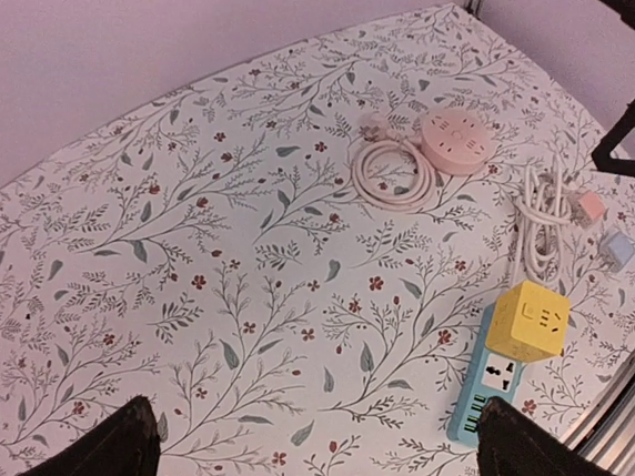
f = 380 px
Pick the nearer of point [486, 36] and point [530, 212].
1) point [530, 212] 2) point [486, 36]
1) point [530, 212]
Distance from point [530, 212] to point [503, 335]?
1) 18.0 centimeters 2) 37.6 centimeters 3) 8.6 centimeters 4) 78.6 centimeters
1) 18.0 centimeters
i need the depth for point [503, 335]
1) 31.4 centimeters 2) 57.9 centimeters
1) 31.4 centimeters
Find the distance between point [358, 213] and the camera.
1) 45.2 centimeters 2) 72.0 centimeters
1) 45.2 centimeters
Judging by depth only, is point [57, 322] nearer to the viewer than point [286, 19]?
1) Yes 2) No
1) Yes
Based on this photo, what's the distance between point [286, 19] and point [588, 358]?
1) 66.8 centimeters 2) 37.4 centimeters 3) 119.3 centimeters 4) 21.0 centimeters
1) 66.8 centimeters
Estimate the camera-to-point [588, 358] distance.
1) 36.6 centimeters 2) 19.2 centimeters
1) 36.6 centimeters
